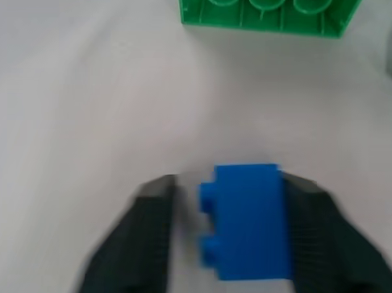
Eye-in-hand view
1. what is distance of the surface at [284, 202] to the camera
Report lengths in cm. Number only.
8.7
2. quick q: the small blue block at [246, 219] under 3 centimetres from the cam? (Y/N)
N
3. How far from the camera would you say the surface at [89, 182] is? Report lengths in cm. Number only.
11.4
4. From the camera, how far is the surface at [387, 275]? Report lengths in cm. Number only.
6.1
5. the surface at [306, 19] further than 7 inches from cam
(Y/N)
N
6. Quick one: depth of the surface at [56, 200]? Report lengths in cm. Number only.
11.3
